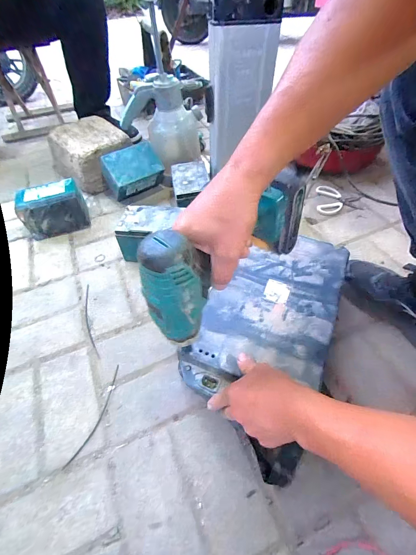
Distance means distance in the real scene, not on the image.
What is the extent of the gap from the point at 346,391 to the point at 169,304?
0.40 m

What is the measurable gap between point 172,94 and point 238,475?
2.760 ft

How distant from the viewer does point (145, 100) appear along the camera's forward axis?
28.87 inches

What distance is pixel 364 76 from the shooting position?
225 mm

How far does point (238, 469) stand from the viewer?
41.8 centimetres

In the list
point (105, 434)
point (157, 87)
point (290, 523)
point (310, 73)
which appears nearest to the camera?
point (310, 73)

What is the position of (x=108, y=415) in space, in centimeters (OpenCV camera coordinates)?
(-16.9, 23.3, 47.0)

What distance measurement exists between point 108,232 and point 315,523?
727 millimetres

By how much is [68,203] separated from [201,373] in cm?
54.4

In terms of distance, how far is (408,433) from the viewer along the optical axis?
194 millimetres

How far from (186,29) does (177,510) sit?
2.42 meters

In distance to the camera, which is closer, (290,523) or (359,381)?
(290,523)

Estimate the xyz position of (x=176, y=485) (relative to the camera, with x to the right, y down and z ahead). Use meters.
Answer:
(-0.046, 0.304, 0.405)

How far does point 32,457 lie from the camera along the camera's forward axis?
0.43 m

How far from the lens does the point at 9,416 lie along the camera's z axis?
0.47 m

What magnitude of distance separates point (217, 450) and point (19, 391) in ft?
1.20

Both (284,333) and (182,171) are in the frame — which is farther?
(182,171)

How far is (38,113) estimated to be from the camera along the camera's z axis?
1.21 m

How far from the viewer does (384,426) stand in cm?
20.9

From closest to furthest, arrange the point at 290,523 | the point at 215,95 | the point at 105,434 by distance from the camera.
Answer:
the point at 290,523, the point at 105,434, the point at 215,95

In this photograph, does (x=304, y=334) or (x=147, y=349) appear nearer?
(x=304, y=334)

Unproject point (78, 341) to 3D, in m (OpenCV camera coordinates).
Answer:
(-0.260, 0.127, 0.553)

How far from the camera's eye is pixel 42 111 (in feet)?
3.98
